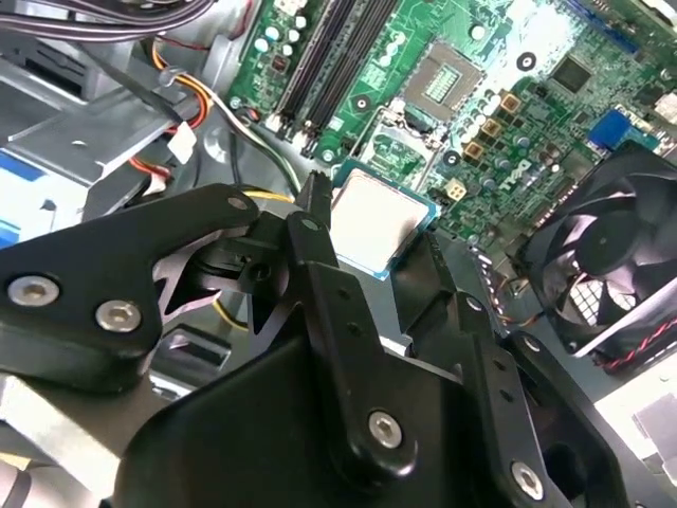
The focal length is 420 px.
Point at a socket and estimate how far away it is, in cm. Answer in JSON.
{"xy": [444, 79], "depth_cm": 26.7}
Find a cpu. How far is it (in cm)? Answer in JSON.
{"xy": [380, 218], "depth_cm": 14.8}
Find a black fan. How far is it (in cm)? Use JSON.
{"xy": [614, 254], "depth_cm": 20.9}
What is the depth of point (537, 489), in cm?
6.6
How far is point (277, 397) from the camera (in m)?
0.067
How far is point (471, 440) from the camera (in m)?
0.076
